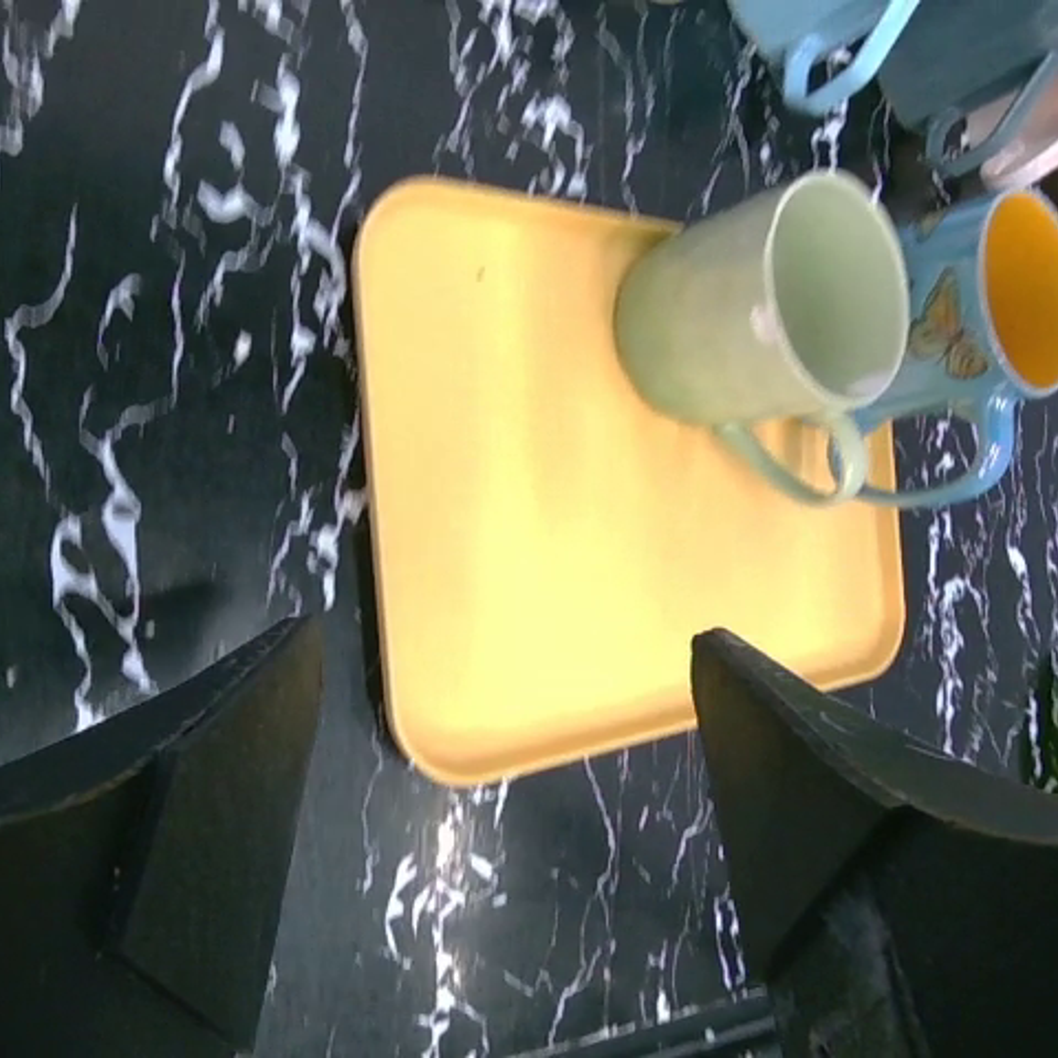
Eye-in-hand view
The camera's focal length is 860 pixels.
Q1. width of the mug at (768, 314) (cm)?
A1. 11.6 centimetres

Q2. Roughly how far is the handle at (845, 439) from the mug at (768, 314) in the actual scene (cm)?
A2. 6.8 centimetres

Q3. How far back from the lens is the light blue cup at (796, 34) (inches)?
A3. 16.5 inches

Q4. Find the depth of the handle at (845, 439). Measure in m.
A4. 0.336 metres

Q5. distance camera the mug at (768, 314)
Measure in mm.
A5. 299 millimetres

